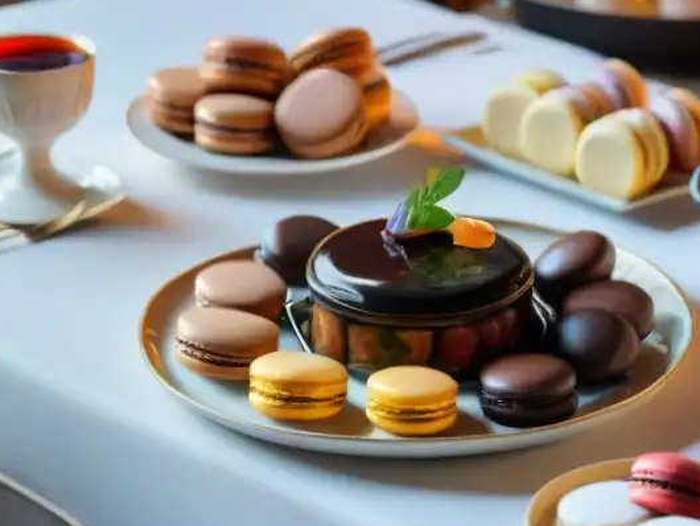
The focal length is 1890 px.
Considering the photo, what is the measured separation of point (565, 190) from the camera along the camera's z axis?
5.10 feet

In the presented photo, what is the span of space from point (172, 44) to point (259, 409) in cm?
79

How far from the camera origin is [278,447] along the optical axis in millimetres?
1196

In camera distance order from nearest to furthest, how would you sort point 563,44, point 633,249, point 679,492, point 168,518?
point 679,492 → point 168,518 → point 633,249 → point 563,44

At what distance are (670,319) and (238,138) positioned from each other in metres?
0.46

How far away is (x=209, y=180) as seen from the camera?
63.7 inches

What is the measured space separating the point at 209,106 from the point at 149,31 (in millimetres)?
371

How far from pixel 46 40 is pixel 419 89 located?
39 centimetres

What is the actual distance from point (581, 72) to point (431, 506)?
831mm

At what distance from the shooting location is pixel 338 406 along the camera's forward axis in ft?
3.90

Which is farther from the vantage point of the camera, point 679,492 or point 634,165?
point 634,165

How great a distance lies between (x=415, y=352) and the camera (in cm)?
122

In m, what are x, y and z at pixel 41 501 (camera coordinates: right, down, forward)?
(-0.22, 0.17, 1.35)

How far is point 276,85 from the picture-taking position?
1.64 m

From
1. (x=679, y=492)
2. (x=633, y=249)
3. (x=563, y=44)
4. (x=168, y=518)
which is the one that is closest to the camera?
(x=679, y=492)

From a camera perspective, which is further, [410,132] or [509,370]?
[410,132]

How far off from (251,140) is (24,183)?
0.19 m

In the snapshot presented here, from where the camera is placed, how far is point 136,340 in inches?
52.6

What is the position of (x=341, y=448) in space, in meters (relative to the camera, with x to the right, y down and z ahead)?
(-0.01, 0.11, 1.16)

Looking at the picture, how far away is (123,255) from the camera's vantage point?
147 centimetres

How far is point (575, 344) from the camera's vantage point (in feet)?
3.96

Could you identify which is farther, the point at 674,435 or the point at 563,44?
the point at 563,44

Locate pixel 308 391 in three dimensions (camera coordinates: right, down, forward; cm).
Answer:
(-3, 8, 117)
